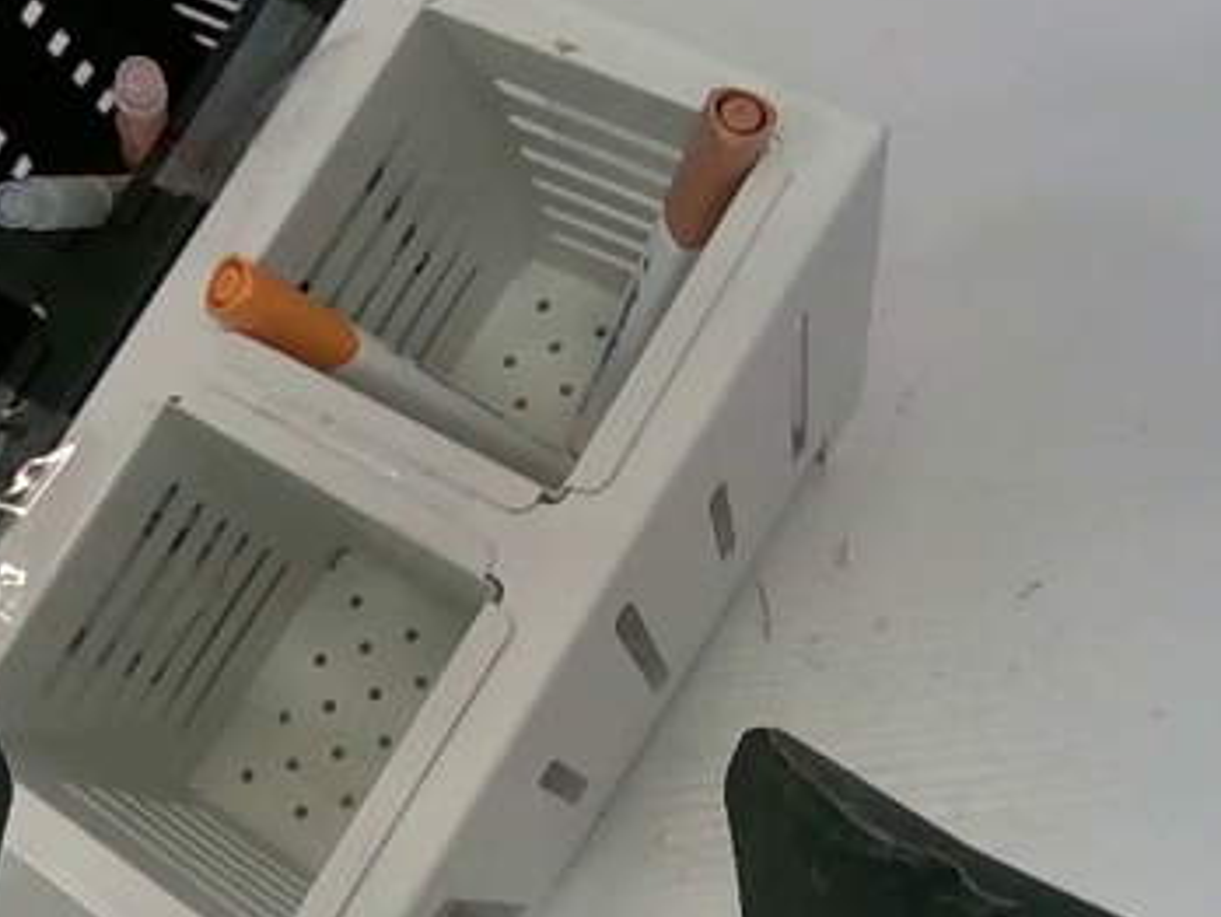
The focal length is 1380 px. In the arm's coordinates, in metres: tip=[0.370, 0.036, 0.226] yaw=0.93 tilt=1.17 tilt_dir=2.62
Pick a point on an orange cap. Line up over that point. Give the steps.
Orange cap: at (253, 299)
Where the gripper would land: (618, 886)
Gap right in the picture ≈ -0.043 m
Gap up in the picture ≈ 0.095 m
Picture right, in the arm's axes = (cos(yaw), sin(yaw)) = (cos(0.93), sin(0.93)) = (0.598, 0.802)
Picture up, in the arm's axes = (-sin(yaw), cos(yaw)) = (-0.802, 0.598)
Move = gap right * picture right + gap up * picture up = -0.043 * (0.598, 0.802) + 0.095 * (-0.802, 0.598) = (-0.102, 0.022) m
New position = tip + move = (0.370, 0.036) + (-0.102, 0.022) = (0.268, 0.058) m
Distance to move = sqrt((-0.102)^2 + 0.022^2) = 0.104 m
Lined up already (within 0.02 m)? 0.104 >= 0.02, so no
